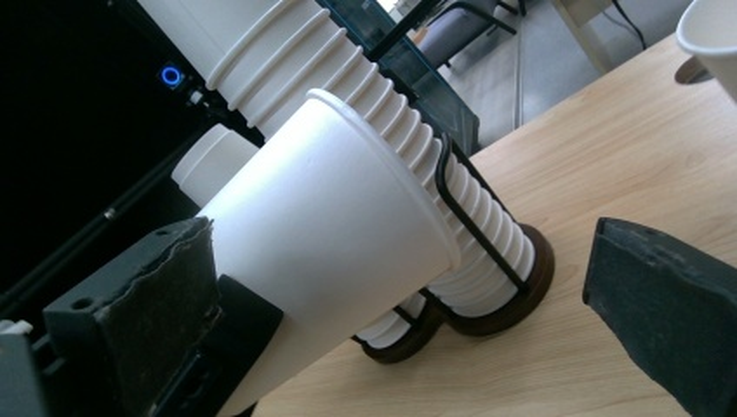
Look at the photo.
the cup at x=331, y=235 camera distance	123 mm
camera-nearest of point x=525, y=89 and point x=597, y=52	Point x=597, y=52
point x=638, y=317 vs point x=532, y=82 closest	Point x=638, y=317
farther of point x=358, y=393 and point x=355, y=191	Point x=358, y=393
